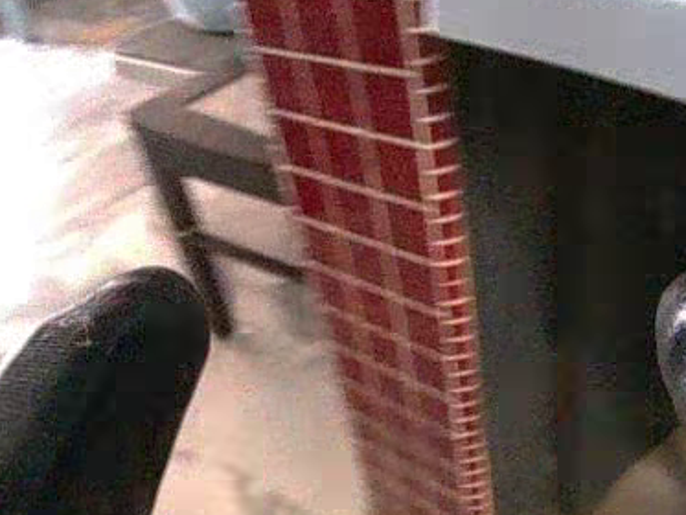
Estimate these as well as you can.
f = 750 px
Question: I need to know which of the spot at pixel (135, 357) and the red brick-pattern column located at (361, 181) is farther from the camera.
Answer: the red brick-pattern column located at (361, 181)

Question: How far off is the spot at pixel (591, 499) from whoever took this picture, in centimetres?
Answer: 86.7 centimetres

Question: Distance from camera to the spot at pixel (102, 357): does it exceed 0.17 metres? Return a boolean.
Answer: false

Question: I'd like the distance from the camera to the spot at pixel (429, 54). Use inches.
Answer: 16.9 inches

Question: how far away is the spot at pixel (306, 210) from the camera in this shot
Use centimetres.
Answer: 60.9 centimetres

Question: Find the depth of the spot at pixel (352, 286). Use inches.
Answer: 24.8 inches

